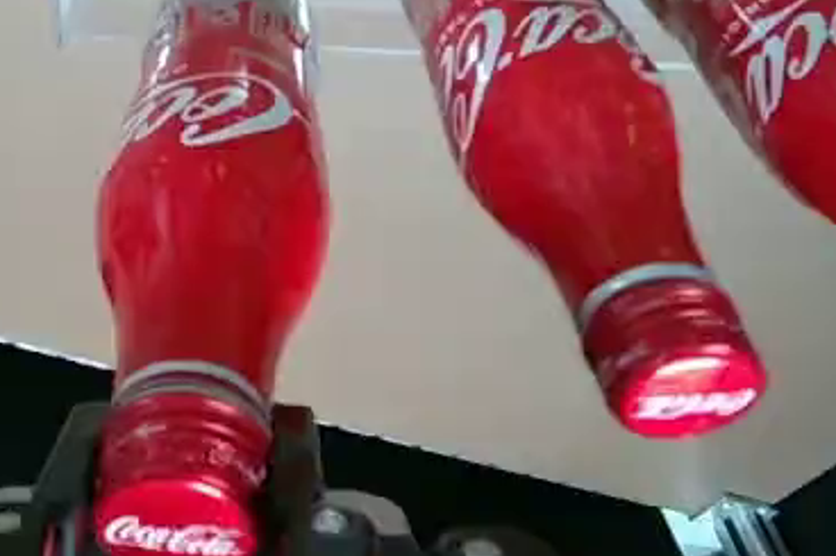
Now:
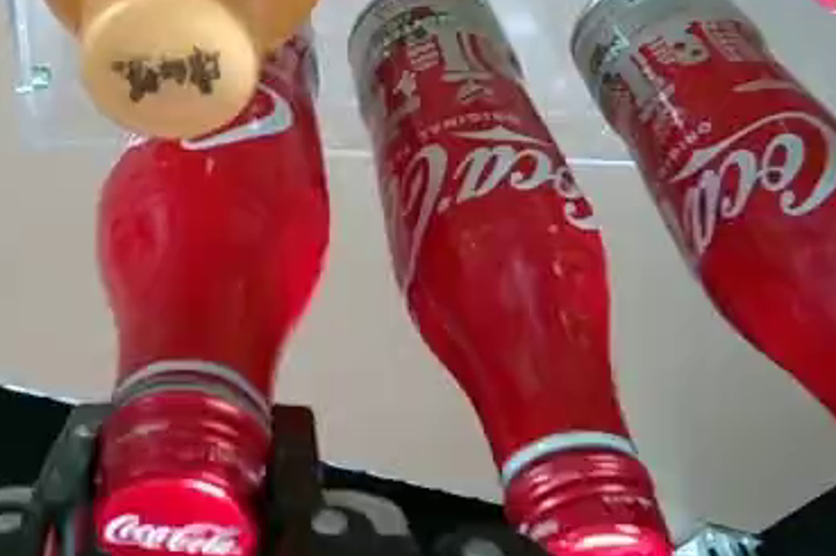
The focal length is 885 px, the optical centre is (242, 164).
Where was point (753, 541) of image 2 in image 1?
[769, 511]
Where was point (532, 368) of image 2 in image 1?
[605, 211]
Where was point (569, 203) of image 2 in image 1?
[634, 57]
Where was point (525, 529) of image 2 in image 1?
[608, 364]
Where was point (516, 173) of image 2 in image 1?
[580, 28]
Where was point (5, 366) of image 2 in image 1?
[18, 322]
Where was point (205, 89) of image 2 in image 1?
out of view
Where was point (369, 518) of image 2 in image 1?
on the gripper
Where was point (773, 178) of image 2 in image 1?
out of view
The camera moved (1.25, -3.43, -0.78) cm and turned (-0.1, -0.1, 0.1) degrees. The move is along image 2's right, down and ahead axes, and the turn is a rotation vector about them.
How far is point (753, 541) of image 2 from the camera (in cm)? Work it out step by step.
Same point in image 1: (769, 511)
Lens distortion: small
Corrected for the turn = (769, 511) rotated by (0.1, 0.1, -0.1) degrees = (771, 509)
Parallax in y = 509 - 541 = -32 px
Pixels from centre = 509 - 164 = 345 px
Depth = (focal length * move down - pixels from centre * move ahead) / parallax = (885 * (-3.43) - 345 * (-0.78)) / (-32) = (-3035.55 - (-269.1)) / (-32) = -2766.45 / (-32) = 86.5 cm
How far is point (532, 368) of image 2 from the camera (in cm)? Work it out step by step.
Same point in image 1: (605, 211)
Lens distortion: small
Corrected for the turn = (605, 211) rotated by (0.1, 0.1, -0.1) degrees = (607, 209)
Parallax in y = 209 - 368 = -159 px
Pixels from centre = 209 - 164 = 45 px
Depth = (focal length * move down - pixels from centre * move ahead) / parallax = (885 * (-3.43) - 45 * (-0.78)) / (-159) = (-3035.55 - (-35.1)) / (-159) = -3000.45 / (-159) = 18.9 cm
